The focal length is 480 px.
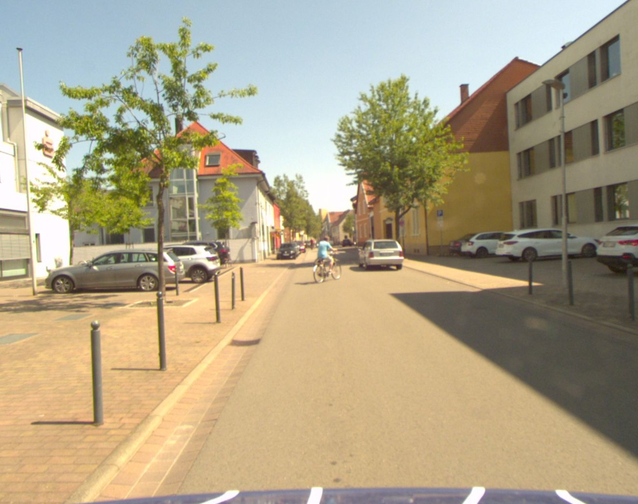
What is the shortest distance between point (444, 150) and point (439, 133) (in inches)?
247

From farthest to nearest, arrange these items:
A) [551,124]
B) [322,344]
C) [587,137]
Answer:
[551,124], [587,137], [322,344]

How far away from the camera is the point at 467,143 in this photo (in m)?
32.8

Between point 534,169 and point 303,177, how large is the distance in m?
20.2

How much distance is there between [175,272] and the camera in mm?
16419

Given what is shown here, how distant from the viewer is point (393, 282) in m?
16.9

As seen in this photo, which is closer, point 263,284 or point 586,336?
point 586,336

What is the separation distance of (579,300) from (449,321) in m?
3.72

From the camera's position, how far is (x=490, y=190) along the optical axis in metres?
32.9

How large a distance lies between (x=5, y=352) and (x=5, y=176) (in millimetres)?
19999

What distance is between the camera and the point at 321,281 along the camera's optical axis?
16.9 metres

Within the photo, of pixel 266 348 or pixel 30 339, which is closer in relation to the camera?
pixel 266 348

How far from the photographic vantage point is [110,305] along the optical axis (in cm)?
1374

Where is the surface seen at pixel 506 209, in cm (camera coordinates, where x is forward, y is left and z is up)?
(3296, -1296, 290)

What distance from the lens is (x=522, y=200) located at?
103 ft

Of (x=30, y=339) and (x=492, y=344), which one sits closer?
(x=492, y=344)

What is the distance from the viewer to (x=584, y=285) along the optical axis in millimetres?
12932

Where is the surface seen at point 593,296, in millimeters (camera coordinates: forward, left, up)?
(11067, -6354, -1038)

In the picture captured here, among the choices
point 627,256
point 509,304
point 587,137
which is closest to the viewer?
point 509,304

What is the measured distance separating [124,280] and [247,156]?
1132 inches

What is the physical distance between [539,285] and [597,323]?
17.9 ft

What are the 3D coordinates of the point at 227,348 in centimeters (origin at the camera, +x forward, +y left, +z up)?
(797, 152, -160)

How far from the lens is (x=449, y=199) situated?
32909 millimetres
